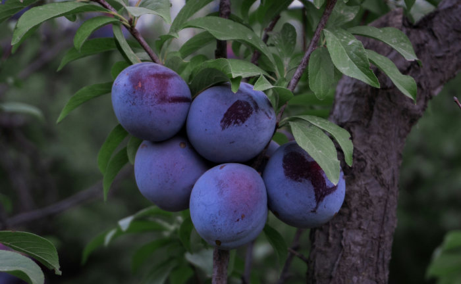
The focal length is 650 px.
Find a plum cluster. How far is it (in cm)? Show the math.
Position in the image: (218, 157)
Edge pixels: (112, 88), (323, 222)
Apparent span = √((323 − 112)² + (222 − 88)²) = 250 px
Physical span ≈ 15.2 cm
Distance = focal length × physical span / apparent span = 650 × 15.2 / 250 = 39.5 cm
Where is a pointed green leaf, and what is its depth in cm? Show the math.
Position in the image: (388, 39)
Edge pixels: (350, 27), (419, 61)
Apparent span = √((419 − 350)² + (61 − 27)²) = 77 px
Physical span ≈ 5.1 cm
Distance = focal length × physical span / apparent span = 650 × 5.1 / 77 = 43.1 cm
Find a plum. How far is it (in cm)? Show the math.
Position in the image: (230, 123)
Edge pixels: (187, 131), (274, 116)
Apparent span = √((274 − 187)² + (131 − 116)²) = 88 px
Physical span ≈ 5.4 cm
Distance = focal length × physical span / apparent span = 650 × 5.4 / 88 = 39.9 cm
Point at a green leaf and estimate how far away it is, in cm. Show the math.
Position in the image: (229, 31)
Edge pixels: (191, 20), (271, 54)
Apparent span = √((271 − 191)² + (54 − 20)²) = 87 px
Physical span ≈ 5.5 cm
Distance = focal length × physical span / apparent span = 650 × 5.5 / 87 = 41.1 cm
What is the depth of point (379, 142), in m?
0.485
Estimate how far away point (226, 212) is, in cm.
37.7
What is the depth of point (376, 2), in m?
0.558
